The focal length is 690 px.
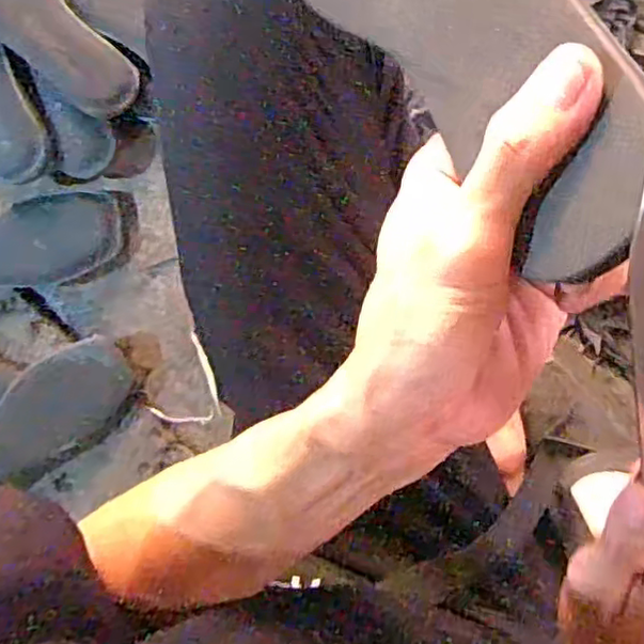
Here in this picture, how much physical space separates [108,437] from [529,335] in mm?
592

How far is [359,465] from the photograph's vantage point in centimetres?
26.4

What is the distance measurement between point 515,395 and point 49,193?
0.59 metres

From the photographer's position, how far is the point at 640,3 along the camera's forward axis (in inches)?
22.49

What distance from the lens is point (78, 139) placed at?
27.03 inches

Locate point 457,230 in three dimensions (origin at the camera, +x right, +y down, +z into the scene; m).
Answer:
(0.041, -0.028, 0.201)

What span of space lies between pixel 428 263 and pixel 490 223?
0.077 ft

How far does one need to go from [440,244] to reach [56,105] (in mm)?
570

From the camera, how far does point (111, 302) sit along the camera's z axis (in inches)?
29.13

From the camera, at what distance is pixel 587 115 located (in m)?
0.18

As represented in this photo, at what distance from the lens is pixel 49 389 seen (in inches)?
28.94

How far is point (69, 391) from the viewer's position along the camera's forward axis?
0.74 metres

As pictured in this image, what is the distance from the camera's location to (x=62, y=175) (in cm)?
70.3

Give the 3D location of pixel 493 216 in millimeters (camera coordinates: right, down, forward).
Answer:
(51, -32, 196)

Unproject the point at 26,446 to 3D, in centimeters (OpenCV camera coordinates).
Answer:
(-27.9, 11.4, 74.2)

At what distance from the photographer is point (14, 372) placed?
0.73 meters
